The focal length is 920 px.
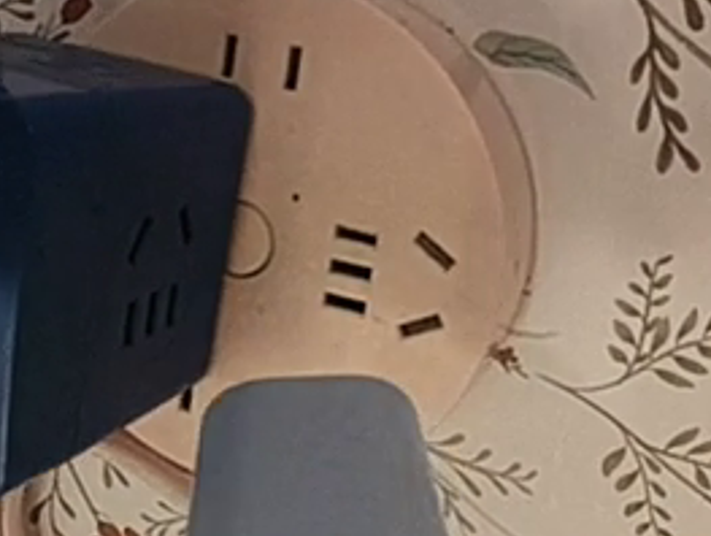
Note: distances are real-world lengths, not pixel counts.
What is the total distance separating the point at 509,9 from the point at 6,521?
0.626ft

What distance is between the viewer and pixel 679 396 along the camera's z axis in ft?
0.582

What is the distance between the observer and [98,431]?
144 millimetres

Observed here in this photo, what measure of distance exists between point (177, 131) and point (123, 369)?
0.039 metres

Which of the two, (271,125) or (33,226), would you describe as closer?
(33,226)

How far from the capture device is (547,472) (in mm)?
190

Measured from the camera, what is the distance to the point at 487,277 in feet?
0.509

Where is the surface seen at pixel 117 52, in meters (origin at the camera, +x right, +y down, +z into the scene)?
(-0.047, -0.042, 0.173)

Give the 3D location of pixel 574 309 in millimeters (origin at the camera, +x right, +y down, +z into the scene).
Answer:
(43, 9, 181)

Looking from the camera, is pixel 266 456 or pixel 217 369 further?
pixel 217 369

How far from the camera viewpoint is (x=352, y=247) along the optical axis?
163mm

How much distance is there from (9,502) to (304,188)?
0.144m

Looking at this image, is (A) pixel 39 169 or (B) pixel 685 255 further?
(B) pixel 685 255

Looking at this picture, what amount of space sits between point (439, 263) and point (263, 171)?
0.036m

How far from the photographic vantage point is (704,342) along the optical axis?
0.569ft

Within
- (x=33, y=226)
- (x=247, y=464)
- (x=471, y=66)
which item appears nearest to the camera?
(x=247, y=464)

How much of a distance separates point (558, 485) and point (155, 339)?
0.091 metres

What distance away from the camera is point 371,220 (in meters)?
0.160

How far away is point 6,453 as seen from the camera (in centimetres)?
12.2

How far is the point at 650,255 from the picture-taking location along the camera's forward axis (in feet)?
0.570

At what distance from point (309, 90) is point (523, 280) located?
5.8cm

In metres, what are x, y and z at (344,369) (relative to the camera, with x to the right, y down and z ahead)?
(-0.002, 0.019, 0.170)

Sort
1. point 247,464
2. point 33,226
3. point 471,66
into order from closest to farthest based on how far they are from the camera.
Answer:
point 247,464
point 33,226
point 471,66
